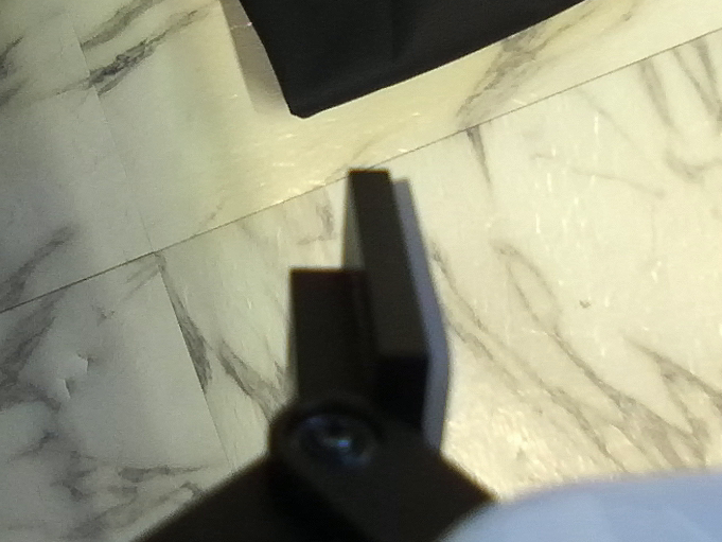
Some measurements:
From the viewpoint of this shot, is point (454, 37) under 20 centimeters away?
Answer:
no
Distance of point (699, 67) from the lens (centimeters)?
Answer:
54.0 centimeters
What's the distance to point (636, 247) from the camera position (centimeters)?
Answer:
55.1 centimeters
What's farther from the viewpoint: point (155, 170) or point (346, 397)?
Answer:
point (155, 170)
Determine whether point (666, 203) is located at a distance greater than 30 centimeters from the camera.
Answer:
yes
